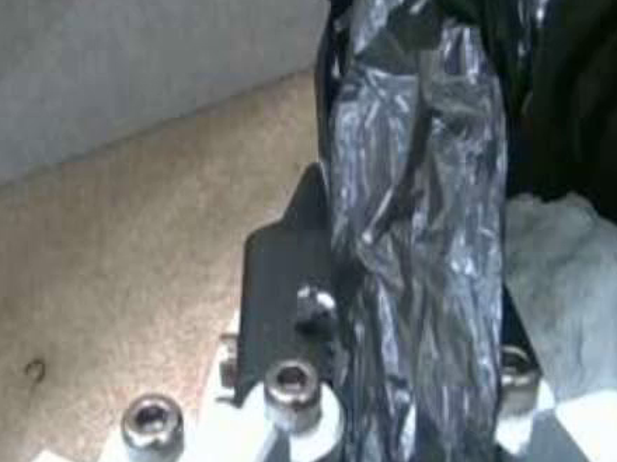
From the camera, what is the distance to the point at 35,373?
0.451m

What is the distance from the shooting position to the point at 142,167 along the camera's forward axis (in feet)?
1.697

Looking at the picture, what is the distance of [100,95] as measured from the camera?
485 mm

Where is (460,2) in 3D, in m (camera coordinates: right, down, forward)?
(0.026, -0.030, 0.118)

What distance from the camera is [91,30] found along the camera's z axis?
0.442 m

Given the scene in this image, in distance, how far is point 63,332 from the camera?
0.461m

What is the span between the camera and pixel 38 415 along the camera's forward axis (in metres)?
0.434

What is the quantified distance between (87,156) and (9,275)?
0.091 metres

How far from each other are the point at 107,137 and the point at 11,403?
0.166 meters

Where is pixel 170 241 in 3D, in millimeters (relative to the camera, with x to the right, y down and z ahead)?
(-101, 5, 482)

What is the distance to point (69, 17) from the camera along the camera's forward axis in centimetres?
42.9

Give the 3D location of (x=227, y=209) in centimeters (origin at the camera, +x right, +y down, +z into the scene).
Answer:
(-5.9, -1.2, 48.7)

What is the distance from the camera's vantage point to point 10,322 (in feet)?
1.546

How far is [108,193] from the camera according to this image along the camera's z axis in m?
0.511
